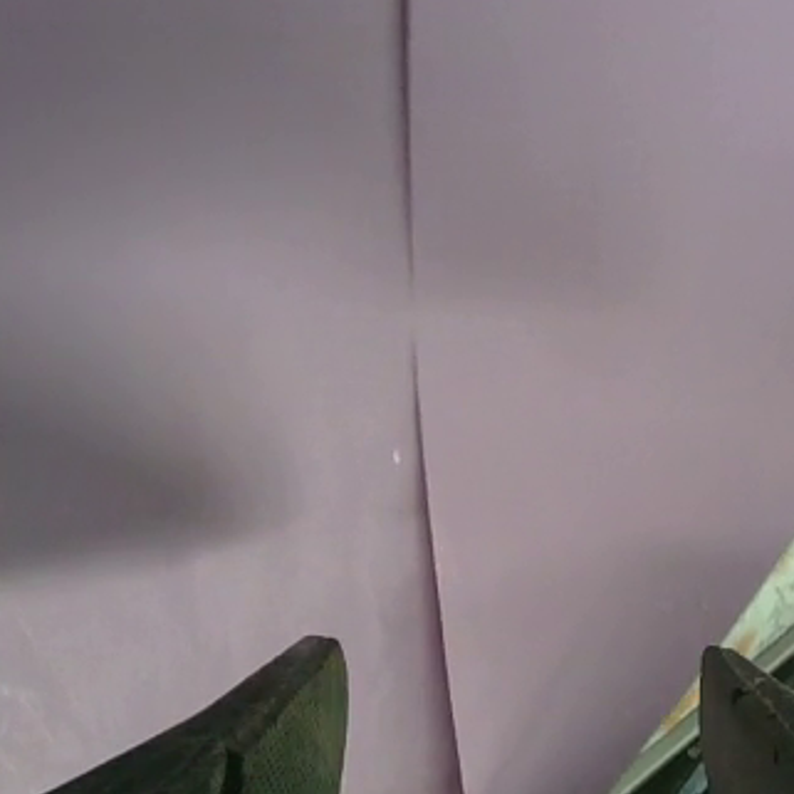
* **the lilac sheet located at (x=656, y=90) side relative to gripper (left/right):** right
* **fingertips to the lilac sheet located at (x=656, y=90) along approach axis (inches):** 4.3
